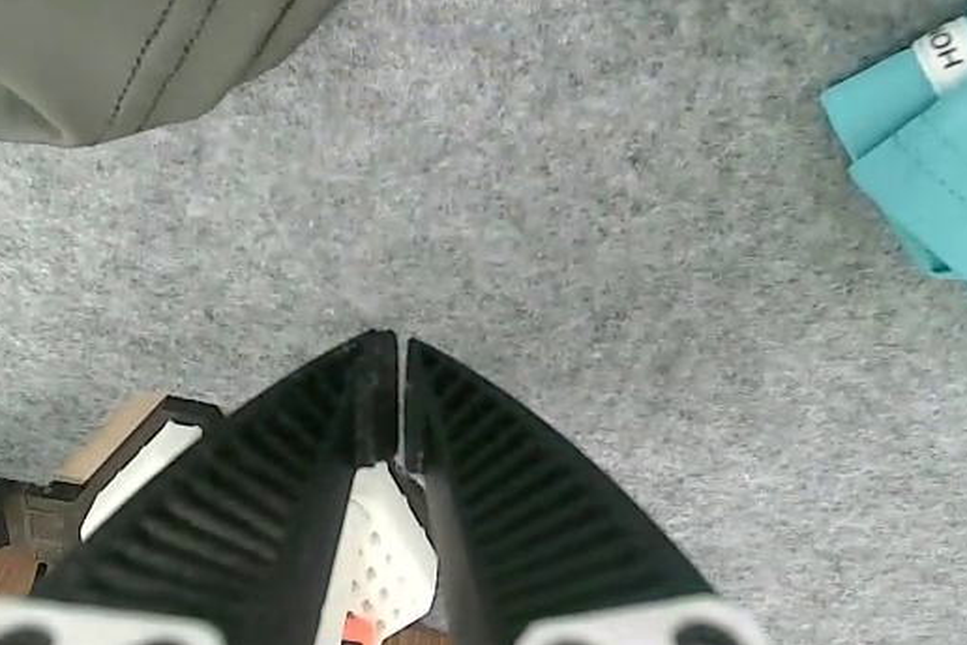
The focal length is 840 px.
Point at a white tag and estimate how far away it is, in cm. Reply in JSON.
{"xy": [952, 55], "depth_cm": 15.8}
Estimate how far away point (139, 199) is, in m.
0.206
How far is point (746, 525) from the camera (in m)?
0.254
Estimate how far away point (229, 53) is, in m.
0.178
